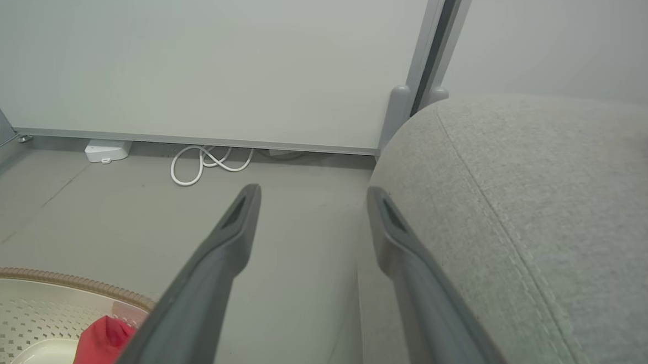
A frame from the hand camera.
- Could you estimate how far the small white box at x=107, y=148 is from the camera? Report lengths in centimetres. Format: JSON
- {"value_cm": 65.9}
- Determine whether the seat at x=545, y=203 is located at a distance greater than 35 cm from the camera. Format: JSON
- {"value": false}
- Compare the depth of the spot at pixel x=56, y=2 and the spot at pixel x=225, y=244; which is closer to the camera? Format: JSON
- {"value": "spot at pixel x=225, y=244"}
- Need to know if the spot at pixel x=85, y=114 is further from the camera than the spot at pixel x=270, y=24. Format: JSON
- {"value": true}
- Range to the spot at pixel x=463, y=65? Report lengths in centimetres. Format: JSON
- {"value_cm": 53.3}
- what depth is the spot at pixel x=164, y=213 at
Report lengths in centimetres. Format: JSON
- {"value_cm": 55.8}
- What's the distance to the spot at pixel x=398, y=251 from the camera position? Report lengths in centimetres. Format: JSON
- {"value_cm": 7.6}
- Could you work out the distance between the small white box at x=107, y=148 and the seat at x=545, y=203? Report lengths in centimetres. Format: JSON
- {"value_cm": 85.2}
